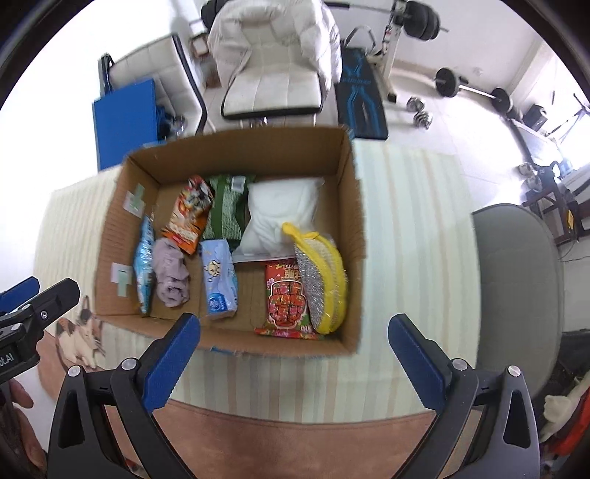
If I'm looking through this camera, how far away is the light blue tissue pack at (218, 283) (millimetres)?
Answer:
Somewhere near 284 millimetres.
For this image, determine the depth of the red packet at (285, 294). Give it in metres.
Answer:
Roughly 0.295 metres from the viewpoint.
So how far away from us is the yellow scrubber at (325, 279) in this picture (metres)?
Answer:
About 0.257 metres from the camera.
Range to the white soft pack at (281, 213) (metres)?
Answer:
I'd say 0.298 metres.
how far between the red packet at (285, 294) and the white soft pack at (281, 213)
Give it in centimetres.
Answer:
roughly 10.7 centimetres
